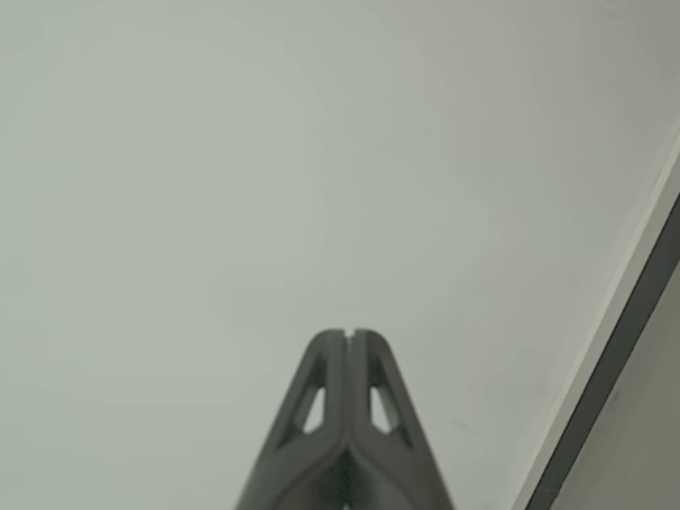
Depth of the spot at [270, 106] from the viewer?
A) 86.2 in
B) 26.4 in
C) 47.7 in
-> B
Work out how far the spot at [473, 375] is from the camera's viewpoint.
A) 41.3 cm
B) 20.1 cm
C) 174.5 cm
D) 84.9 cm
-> D
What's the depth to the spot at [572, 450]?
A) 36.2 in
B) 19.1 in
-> A
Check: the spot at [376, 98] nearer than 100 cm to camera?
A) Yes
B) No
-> A
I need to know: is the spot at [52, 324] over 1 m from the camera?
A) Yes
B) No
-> B
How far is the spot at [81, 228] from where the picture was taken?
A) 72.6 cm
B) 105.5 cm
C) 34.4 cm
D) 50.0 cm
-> A
